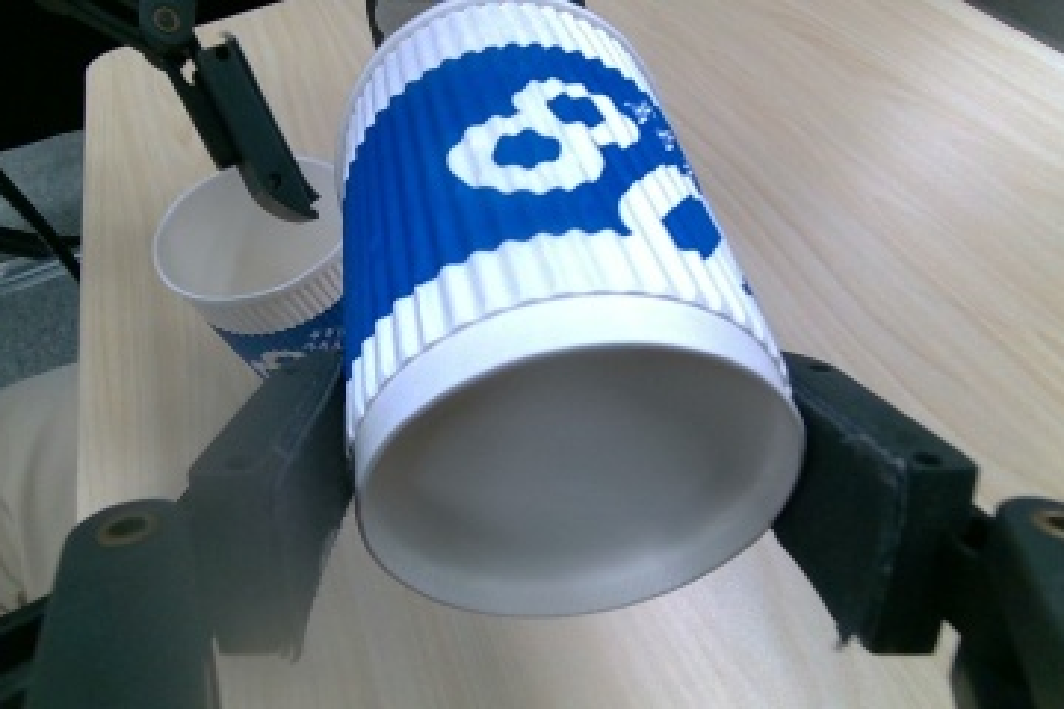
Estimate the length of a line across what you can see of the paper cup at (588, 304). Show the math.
Real size ~ 5.0 cm
Edge pixels: (345, 313), (753, 299)
Apparent size = sqrt((753 - 345)**2 + (313 - 299)**2) = 408 px
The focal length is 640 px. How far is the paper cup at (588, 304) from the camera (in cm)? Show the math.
Depth = focal length * real size / apparent size = 640 * 5.0 / 408 = 7.8 cm
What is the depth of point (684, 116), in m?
0.397
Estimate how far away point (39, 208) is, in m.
1.497
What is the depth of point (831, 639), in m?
0.222
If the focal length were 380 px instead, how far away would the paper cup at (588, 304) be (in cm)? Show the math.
Depth = focal length * real size / apparent size = 380 * 5.0 / 408 = 4.7 cm
